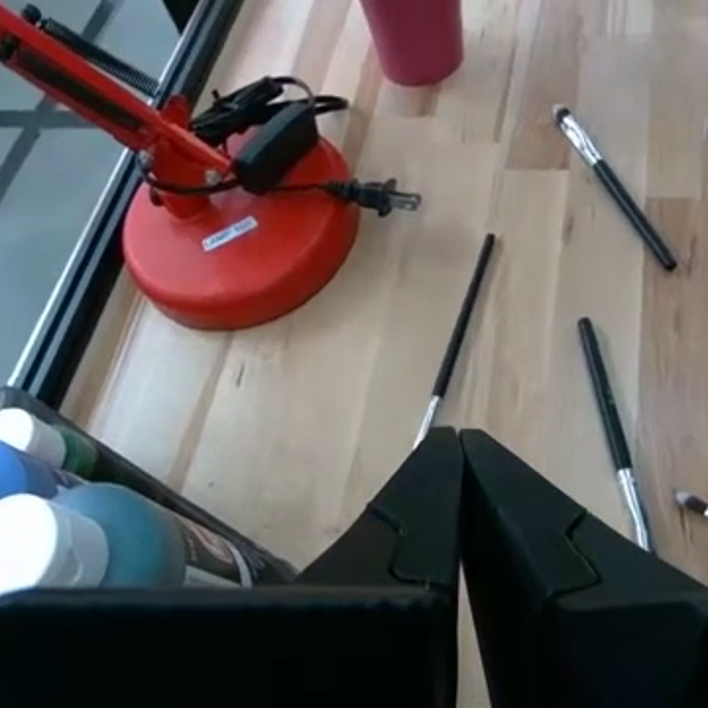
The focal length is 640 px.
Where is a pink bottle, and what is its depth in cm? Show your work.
Location: (421, 32)
Endpoints: (374, 43), (463, 43)
Span in pixels = 463 − 374 = 89 px
Actual span ≈ 5.9 cm
Distance = focal length × actual span ÷ span in pixels = 640 × 5.9 ÷ 89 = 42.4 cm
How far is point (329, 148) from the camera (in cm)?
39.2
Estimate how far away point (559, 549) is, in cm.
6.6
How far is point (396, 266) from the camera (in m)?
0.37
